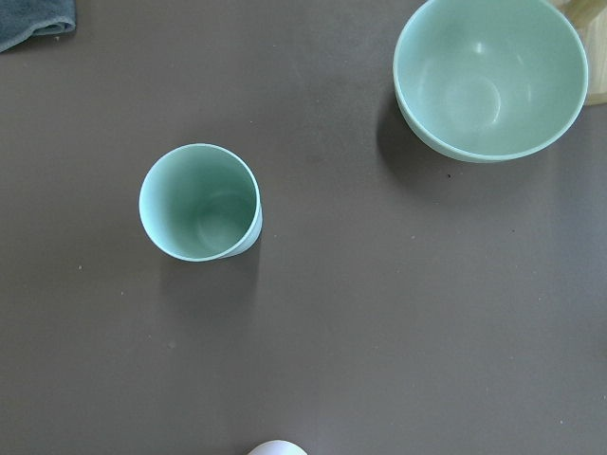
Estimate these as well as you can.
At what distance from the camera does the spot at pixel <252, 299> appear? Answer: ~34.9 centimetres
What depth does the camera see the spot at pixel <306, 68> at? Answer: ~37.6 centimetres
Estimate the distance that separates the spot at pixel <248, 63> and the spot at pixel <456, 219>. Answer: ~21.9 centimetres
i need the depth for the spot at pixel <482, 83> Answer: ~35.5 centimetres
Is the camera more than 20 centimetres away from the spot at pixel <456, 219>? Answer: yep
